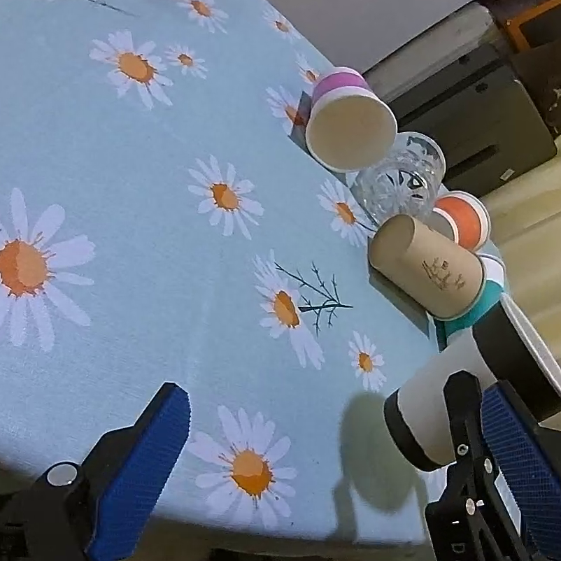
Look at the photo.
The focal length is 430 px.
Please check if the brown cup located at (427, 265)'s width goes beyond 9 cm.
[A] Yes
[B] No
B
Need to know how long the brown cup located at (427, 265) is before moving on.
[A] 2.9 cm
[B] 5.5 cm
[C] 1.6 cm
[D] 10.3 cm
D
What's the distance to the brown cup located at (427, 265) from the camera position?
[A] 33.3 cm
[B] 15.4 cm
A
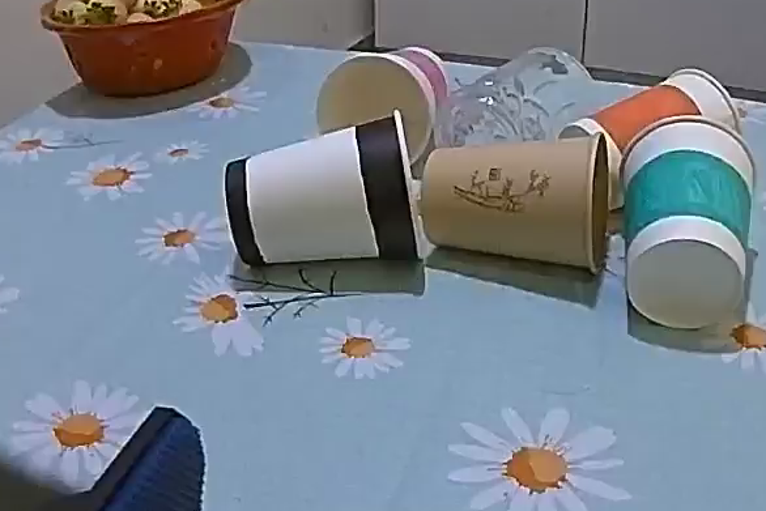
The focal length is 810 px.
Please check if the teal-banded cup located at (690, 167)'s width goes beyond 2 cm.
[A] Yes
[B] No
A
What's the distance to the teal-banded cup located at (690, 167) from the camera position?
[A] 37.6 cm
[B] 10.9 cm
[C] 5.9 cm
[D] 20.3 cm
A
